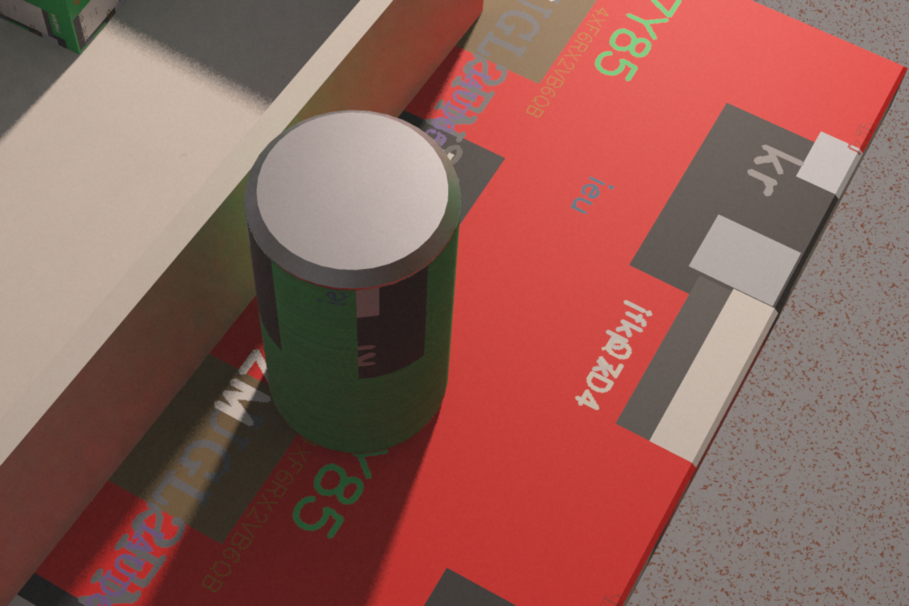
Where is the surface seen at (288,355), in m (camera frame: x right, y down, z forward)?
(-0.054, 0.017, 0.509)

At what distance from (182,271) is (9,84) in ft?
0.54

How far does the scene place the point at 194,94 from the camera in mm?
637

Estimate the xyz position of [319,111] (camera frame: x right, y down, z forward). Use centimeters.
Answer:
(-4.9, -6.9, 56.1)

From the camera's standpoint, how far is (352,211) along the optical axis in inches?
18.39

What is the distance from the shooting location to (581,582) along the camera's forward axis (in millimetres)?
539

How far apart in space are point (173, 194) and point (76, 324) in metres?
0.07

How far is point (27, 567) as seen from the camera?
0.53 meters

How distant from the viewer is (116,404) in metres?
0.53

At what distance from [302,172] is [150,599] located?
16.2 cm

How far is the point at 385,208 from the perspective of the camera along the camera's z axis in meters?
0.47

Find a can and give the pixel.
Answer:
(354, 276)

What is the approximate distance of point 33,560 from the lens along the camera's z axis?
52.7 cm

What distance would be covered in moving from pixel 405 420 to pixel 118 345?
0.10m

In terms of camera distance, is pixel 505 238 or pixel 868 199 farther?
pixel 868 199

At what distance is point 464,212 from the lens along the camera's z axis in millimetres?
616

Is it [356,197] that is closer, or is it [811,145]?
[356,197]
